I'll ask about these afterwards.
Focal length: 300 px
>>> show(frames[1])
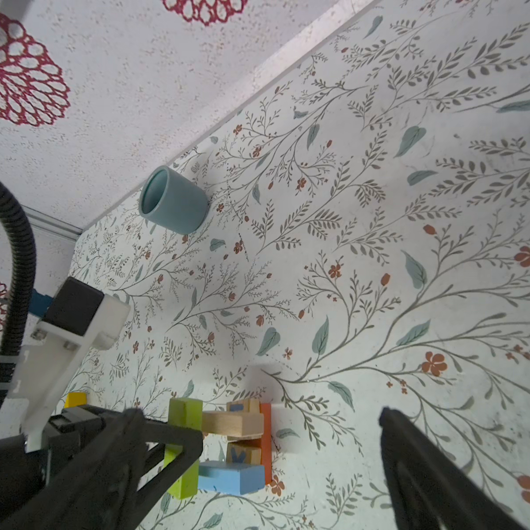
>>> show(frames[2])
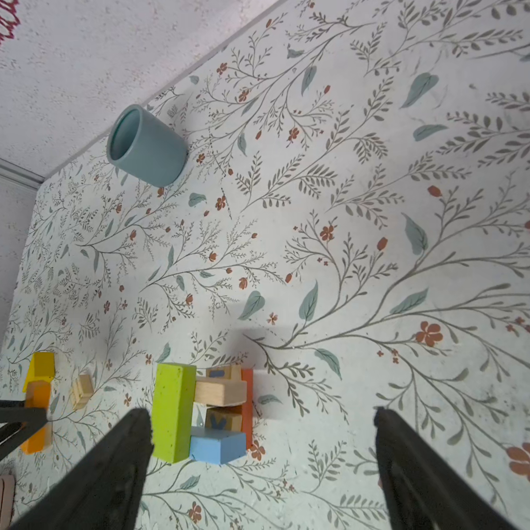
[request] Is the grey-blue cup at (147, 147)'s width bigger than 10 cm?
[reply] no
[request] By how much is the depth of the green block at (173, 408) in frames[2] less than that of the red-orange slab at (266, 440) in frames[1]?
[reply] 5.3 cm
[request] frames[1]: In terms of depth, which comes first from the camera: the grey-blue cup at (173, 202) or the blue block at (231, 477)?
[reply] the blue block
